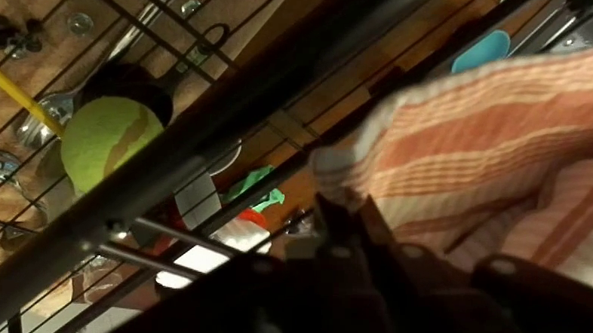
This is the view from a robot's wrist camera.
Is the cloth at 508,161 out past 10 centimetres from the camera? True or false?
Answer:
true
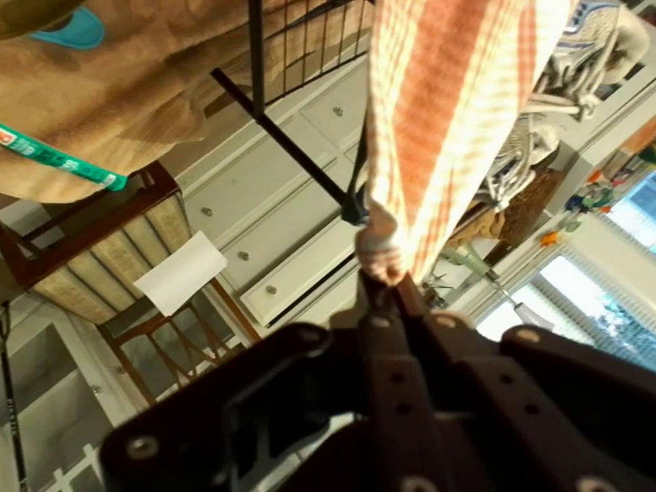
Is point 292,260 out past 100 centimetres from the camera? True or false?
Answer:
true
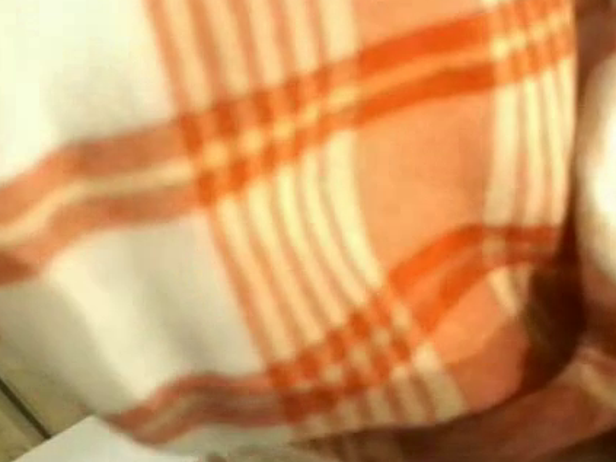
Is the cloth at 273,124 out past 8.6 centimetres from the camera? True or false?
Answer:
true
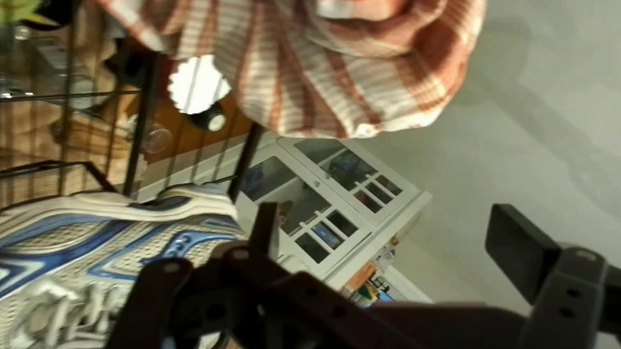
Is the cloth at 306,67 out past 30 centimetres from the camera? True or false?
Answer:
false
